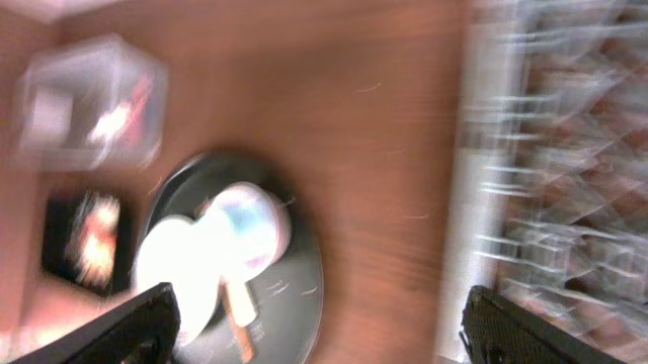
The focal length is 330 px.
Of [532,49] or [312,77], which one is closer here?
[532,49]

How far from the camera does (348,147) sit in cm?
40.8

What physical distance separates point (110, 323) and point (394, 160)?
340 mm

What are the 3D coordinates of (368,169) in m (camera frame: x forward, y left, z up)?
(0.394, -0.056, 0.014)

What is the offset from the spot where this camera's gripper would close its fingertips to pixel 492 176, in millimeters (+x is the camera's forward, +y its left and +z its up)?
(214, -162, 39)

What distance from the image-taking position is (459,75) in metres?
0.345

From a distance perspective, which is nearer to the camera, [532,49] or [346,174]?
[532,49]

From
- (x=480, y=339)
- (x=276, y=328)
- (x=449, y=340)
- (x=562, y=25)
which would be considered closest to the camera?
(x=480, y=339)

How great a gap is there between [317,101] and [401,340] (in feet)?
1.000

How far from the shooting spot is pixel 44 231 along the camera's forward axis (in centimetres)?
76.3

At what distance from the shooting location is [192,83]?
55.4cm

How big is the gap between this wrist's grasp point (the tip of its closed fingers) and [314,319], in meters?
0.345

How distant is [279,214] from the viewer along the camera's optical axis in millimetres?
443

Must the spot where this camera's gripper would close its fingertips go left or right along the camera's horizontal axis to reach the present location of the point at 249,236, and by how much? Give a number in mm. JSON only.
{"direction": "left", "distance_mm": 91}

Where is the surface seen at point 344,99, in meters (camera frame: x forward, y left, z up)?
(0.414, -0.030, 0.103)

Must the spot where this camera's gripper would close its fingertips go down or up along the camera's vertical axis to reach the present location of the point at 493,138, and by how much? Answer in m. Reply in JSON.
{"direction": "up", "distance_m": 0.076}

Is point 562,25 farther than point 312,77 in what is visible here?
No

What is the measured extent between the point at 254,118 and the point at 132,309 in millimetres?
430

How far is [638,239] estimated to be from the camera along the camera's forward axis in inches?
10.13

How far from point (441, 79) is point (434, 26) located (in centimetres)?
6.3

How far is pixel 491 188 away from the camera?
30.6 centimetres

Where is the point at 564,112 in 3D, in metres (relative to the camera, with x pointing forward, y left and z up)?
(0.288, -0.215, 0.060)

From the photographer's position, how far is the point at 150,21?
62.3cm

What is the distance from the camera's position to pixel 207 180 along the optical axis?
0.516 metres

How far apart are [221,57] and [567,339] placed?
556 millimetres

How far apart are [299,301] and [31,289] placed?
775 millimetres

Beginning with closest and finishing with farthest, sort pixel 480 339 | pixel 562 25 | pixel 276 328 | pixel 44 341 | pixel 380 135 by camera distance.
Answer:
pixel 480 339, pixel 562 25, pixel 380 135, pixel 276 328, pixel 44 341
